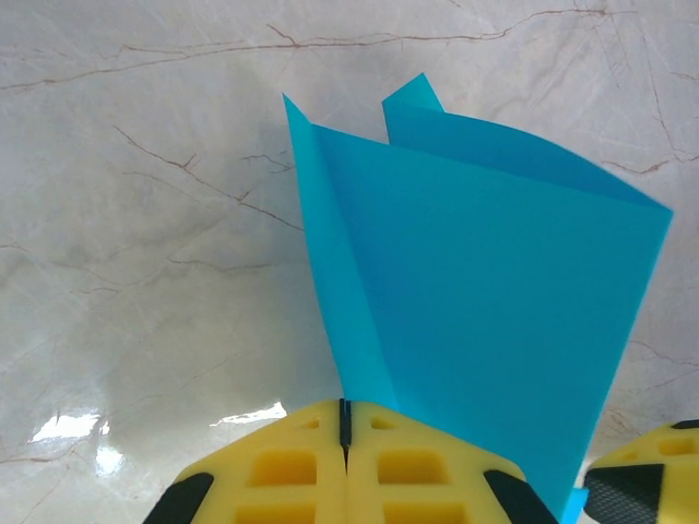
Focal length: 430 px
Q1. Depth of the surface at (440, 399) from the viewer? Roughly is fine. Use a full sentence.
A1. Measured from the camera, the surface at (440, 399) is 12 cm away.

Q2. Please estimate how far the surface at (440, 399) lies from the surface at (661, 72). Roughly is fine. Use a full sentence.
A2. The 3D distance between the surface at (440, 399) and the surface at (661, 72) comes to 13 cm.

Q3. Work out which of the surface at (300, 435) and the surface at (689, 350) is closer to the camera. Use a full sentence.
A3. Of the surface at (689, 350) and the surface at (300, 435), the one nearer the lens is the surface at (300, 435).

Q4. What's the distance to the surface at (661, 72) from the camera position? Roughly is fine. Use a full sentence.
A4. The distance from the camera to the surface at (661, 72) is 14 cm.

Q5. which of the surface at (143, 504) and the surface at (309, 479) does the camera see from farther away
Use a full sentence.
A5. When the surface at (143, 504) and the surface at (309, 479) are compared by camera distance, the farther is the surface at (143, 504).

